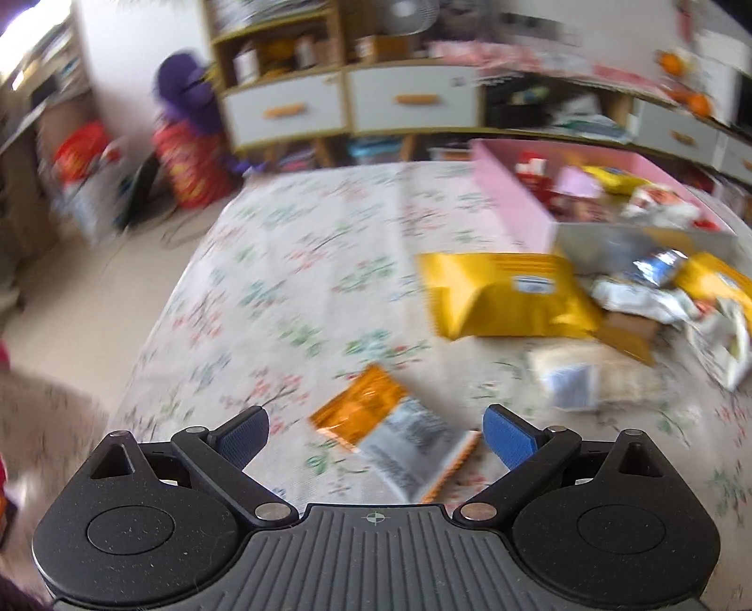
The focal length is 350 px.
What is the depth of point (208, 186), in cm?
112.2
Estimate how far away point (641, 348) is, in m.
0.153
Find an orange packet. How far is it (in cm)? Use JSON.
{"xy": [374, 419], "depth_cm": 16.7}
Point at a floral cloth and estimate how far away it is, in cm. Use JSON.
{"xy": [301, 287], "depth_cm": 26.3}
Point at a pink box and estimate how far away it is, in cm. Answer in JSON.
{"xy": [596, 246], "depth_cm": 22.2}
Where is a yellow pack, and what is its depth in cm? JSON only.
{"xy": [479, 293], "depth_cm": 18.4}
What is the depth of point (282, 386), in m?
0.201
